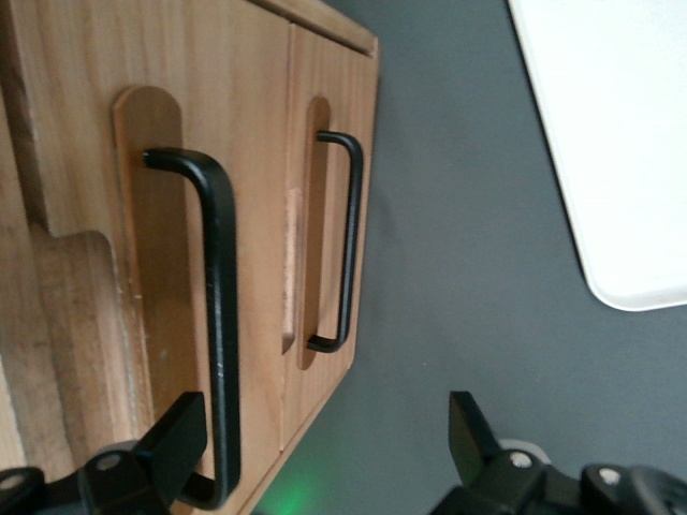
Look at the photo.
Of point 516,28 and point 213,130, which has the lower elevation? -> Point 516,28
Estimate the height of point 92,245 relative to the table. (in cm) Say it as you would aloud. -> Thirty centimetres
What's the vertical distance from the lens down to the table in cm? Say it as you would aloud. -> Forty centimetres
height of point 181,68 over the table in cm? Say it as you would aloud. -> Twenty-six centimetres
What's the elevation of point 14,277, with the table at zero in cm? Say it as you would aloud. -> Thirty-three centimetres
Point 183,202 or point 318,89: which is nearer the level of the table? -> Point 318,89
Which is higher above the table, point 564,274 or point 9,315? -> Point 9,315
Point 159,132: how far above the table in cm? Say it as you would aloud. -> Twenty-eight centimetres
